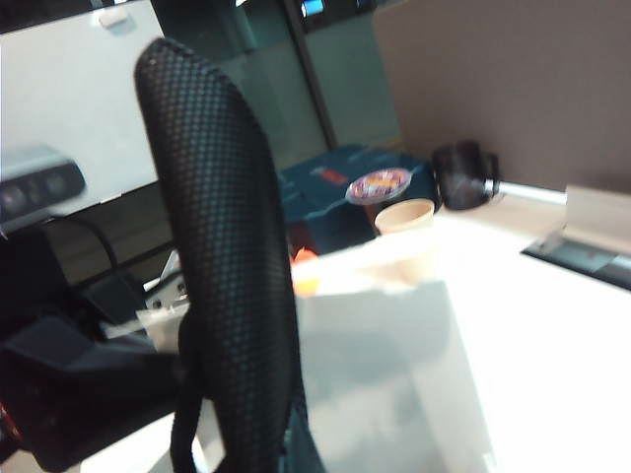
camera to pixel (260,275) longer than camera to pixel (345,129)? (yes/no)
no
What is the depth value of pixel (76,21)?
269.7 centimetres
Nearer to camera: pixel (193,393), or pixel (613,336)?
pixel (193,393)
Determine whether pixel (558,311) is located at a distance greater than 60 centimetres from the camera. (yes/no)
no
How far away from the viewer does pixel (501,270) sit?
55.8 centimetres
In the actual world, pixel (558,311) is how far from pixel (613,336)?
5.9 centimetres
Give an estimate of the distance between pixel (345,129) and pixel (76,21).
190.7 centimetres
